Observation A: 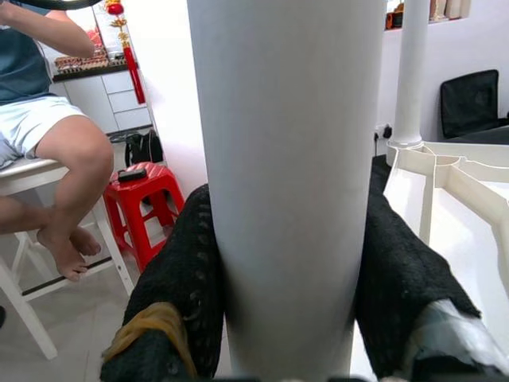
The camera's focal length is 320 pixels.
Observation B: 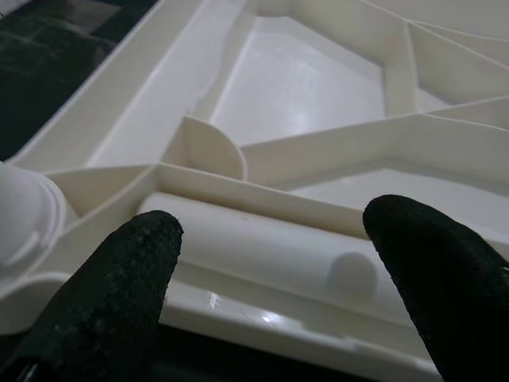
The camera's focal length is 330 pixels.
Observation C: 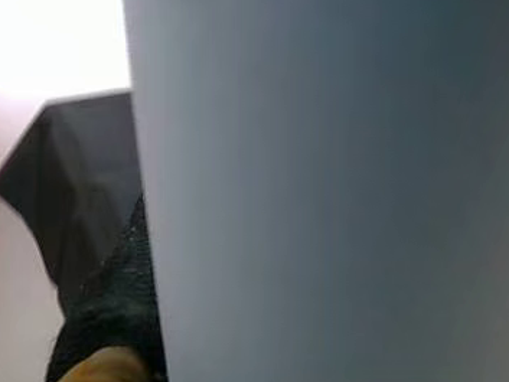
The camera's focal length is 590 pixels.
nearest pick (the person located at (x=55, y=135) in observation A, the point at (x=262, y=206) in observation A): point at (x=262, y=206) in observation A
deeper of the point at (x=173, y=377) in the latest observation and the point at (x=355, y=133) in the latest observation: point at (x=173, y=377) in the latest observation
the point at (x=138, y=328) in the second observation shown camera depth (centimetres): 6.9
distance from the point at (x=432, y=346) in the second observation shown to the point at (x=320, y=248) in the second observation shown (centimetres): 5.4
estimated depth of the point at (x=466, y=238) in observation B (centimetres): 7.0
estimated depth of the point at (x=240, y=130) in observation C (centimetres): 4.9
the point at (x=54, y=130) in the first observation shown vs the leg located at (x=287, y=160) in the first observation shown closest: leg located at (x=287, y=160) in the first observation shown
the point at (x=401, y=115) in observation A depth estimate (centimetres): 47.6
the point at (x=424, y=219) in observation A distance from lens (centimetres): 35.0
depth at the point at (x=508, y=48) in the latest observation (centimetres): 4.2
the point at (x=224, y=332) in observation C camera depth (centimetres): 6.0
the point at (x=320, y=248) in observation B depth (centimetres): 12.0
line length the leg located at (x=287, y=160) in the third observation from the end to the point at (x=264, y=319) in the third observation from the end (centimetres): 3.5
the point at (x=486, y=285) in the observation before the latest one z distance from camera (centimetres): 6.0
